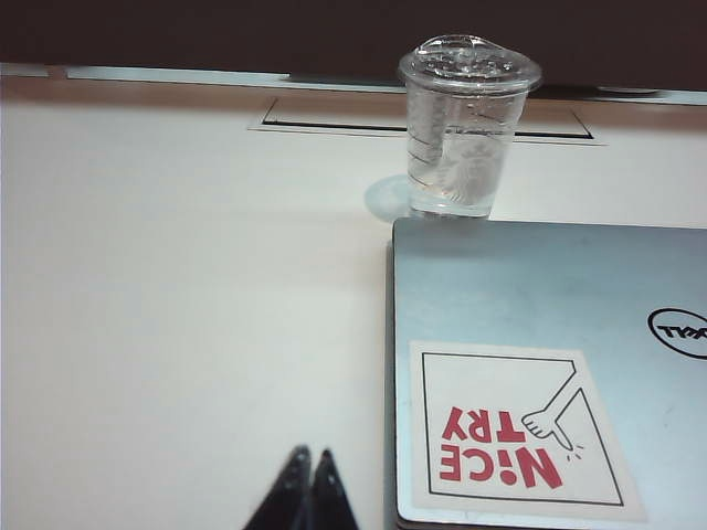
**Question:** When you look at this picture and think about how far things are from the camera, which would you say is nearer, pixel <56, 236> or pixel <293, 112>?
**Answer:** Pixel <56, 236>.

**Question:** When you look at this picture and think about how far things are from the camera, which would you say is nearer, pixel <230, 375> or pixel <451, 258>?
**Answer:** Pixel <230, 375>.

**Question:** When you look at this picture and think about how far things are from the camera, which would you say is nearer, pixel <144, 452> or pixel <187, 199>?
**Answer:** Pixel <144, 452>.

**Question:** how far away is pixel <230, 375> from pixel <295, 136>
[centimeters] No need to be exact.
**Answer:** Around 35 centimetres, point to point.

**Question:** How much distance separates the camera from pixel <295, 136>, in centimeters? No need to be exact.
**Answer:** It's 56 centimetres away.

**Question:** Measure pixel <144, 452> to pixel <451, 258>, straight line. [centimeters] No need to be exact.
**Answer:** About 22 centimetres.

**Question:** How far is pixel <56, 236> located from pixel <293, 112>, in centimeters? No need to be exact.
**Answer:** Somewhere around 33 centimetres.

